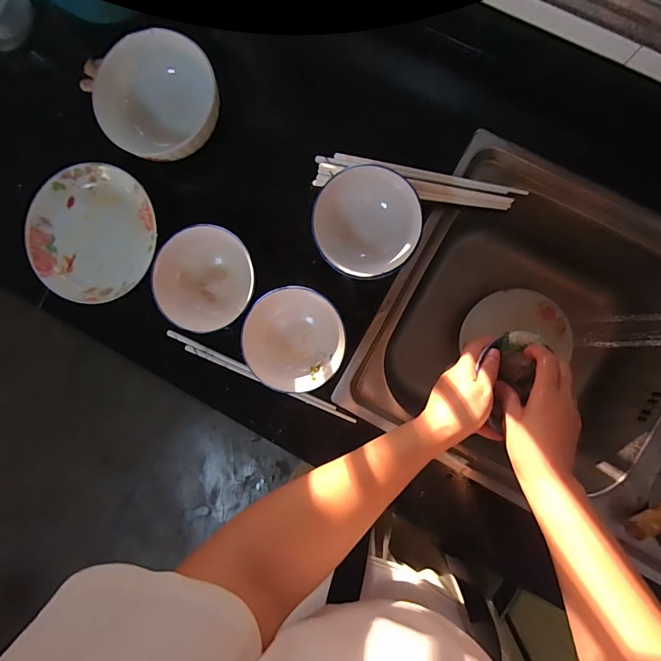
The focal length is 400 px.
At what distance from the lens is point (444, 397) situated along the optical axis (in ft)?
1.355

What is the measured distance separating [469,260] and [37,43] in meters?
0.725

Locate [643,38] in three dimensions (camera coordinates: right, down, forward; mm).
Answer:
(315, -293, 397)

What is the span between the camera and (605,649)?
0.979 feet

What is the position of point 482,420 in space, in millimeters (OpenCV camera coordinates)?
(153, 90, 397)

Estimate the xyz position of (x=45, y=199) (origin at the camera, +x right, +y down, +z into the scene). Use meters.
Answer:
(-0.375, -0.172, 0.521)

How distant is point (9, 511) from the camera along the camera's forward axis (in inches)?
47.16

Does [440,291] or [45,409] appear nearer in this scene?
[440,291]

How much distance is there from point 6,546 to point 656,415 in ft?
5.412

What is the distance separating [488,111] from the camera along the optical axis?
2.017 ft

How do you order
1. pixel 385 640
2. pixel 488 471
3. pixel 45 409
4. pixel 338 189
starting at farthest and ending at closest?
pixel 45 409
pixel 488 471
pixel 338 189
pixel 385 640

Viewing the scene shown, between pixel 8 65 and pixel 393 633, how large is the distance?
0.833m

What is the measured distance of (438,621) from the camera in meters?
0.328

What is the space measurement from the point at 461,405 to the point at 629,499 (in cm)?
30.1

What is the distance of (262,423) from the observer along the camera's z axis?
527mm

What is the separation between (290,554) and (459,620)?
234 millimetres

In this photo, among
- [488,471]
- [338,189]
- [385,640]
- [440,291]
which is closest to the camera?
[385,640]

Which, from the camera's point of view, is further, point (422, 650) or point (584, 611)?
point (584, 611)

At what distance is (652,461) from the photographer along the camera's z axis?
49.2 centimetres

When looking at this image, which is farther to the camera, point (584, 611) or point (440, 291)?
point (440, 291)

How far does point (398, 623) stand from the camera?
0.305 m

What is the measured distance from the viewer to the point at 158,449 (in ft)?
4.472

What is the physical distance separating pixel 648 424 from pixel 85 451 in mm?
1492
